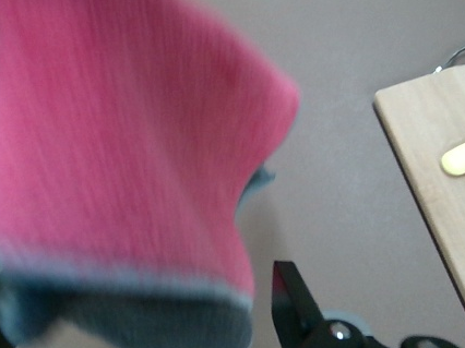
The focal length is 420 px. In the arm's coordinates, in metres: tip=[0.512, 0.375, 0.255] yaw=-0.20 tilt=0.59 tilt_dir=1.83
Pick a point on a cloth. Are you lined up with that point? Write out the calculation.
Cloth: at (124, 116)
Going straight down, the gripper lands at: (157, 271)
Gap right in the image ≈ 0.018 m, ignoring height (the point only appears left of the landing spot because of the viewpoint)
Gap up in the image ≈ 0.031 m
Image right, in the arm's axes = (cos(yaw), sin(yaw)) = (cos(-0.20), sin(-0.20)) = (0.980, -0.199)
Image up, in the arm's axes = (-sin(yaw), cos(yaw)) = (0.199, 0.980)
Move = gap right × image right + gap up × image up = 0.018 × (0.980, -0.199) + 0.031 × (0.199, 0.980) = (0.024, 0.027) m
New position = tip + move = (0.512, 0.375) + (0.024, 0.027) = (0.536, 0.402) m
Length of the move = √(0.024² + 0.027²) = 0.036 m
Lined up (within 0.02 m)? 0.036 ≥ 0.02, so no
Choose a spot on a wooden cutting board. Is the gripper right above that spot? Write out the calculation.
Wooden cutting board: at (433, 112)
Going straight down, the gripper lands at: (157, 271)
Gap right in the image ≈ 0.181 m
Gap up in the image ≈ 0.141 m
Image right, in the arm's axes = (cos(yaw), sin(yaw)) = (cos(-0.20), sin(-0.20)) = (0.980, -0.199)
Image up, in the arm's axes = (-sin(yaw), cos(yaw)) = (0.199, 0.980)
Move = gap right × image right + gap up × image up = 0.181 × (0.980, -0.199) + 0.141 × (0.199, 0.980) = (0.205, 0.102) m
New position = tip + move = (0.512, 0.375) + (0.205, 0.102) = (0.717, 0.477) m
Length of the move = √(0.205² + 0.102²) = 0.229 m
Lined up (within 0.02 m)? 0.229 ≥ 0.02, so no
